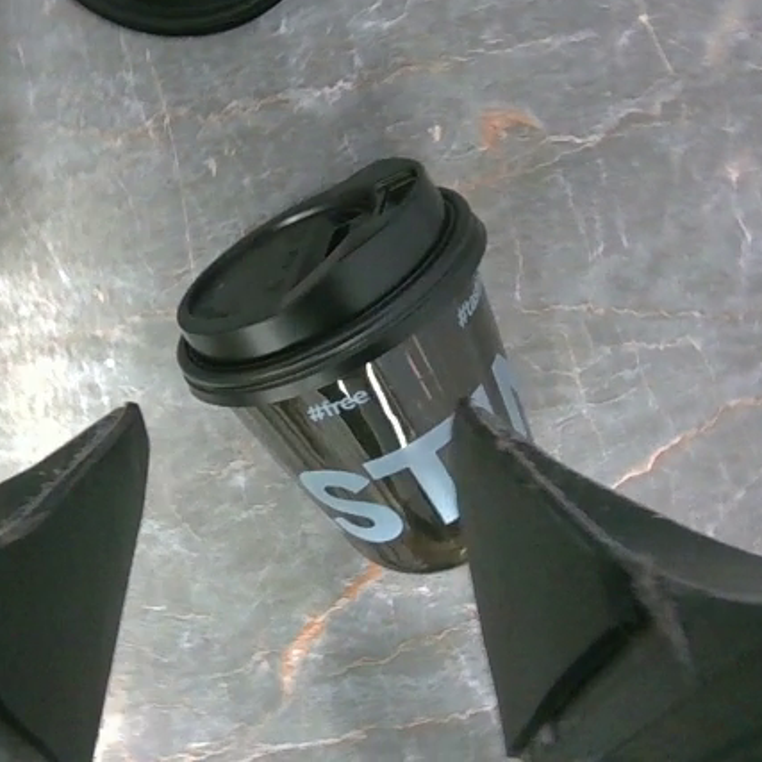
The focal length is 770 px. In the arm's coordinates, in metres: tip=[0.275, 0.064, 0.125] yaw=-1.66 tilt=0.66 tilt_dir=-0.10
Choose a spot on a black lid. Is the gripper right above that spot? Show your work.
Black lid: pixel (341, 343)
Going straight down, the gripper lands at: (298, 374)
Offset right in the image ≈ 0.010 m
Offset up in the image ≈ 0.008 m
Image right, in the arm's axes = (cos(yaw), sin(yaw)) = (cos(-1.66), sin(-1.66)) = (-0.089, -0.996)
Image up, in the arm's axes = (-sin(yaw), cos(yaw)) = (0.996, -0.089)
Move = offset right × image right + offset up × image up = 0.010 × (-0.089, -0.996) + 0.008 × (0.996, -0.089) = (0.007, -0.011) m
Goal = tip + move = (0.275, 0.064) + (0.007, -0.011) = (0.282, 0.053) m
Distance to move = √(0.007² + (-0.011)²) = 0.013 m
Lined up (within 0.02 m)? 0.013 < 0.02, so yes
